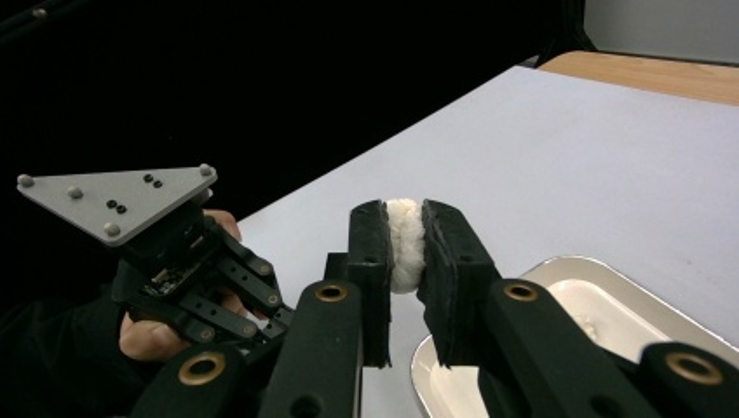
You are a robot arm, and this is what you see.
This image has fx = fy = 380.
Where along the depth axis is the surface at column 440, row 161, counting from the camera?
~46.2 cm
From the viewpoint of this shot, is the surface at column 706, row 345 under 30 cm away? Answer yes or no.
yes
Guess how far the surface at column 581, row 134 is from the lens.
~39.2 cm
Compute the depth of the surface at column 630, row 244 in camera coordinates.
~27.4 cm
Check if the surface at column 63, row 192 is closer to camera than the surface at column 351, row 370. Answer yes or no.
no
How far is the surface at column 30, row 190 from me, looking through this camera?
~19.2 cm
